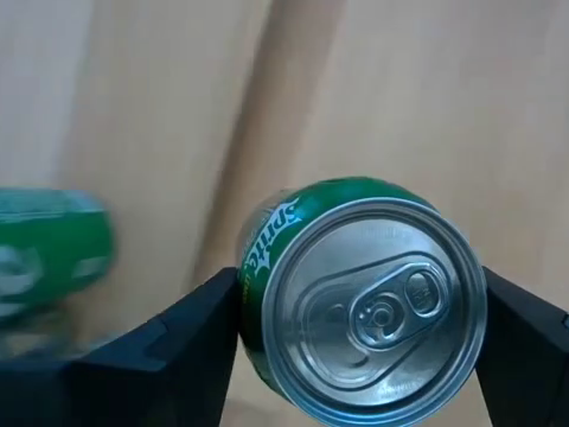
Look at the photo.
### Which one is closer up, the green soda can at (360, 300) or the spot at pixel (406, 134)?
green soda can at (360, 300)

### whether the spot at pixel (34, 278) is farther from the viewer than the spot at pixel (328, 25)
no

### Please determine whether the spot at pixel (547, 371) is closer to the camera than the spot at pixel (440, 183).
yes

